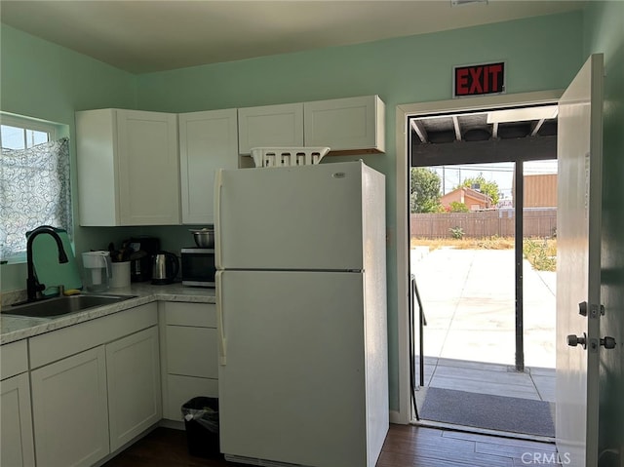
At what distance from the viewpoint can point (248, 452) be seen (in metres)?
2.44

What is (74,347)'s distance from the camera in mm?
2273

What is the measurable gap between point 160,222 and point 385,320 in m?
1.66

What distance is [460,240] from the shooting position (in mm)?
5141

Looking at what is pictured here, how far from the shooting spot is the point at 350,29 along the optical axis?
8.99 ft

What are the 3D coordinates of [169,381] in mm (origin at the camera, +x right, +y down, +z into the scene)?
(-907, 941, 2875)

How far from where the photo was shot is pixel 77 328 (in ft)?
7.50

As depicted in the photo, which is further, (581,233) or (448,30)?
(448,30)

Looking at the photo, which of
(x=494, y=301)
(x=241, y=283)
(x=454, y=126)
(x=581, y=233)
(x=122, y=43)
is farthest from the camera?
(x=494, y=301)

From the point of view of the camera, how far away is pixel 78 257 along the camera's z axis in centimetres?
305

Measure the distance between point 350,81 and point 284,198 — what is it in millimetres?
1146

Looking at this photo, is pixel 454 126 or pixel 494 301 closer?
pixel 454 126

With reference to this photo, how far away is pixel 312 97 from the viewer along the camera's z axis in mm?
3080

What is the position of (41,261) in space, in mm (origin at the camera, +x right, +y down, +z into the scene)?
(-1620, 169, 2711)

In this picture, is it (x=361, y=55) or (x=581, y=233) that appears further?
(x=361, y=55)

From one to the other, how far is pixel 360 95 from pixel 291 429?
2.06 m

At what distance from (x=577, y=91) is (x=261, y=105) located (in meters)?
1.96

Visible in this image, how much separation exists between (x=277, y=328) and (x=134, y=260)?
1.52m

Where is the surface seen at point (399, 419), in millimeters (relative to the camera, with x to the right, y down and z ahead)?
(573, 1224, 2975)

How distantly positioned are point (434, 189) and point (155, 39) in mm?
3392

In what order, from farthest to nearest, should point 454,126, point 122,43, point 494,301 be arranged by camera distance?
point 494,301 > point 454,126 > point 122,43

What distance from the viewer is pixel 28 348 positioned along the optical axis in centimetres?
203

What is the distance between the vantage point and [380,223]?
269 centimetres
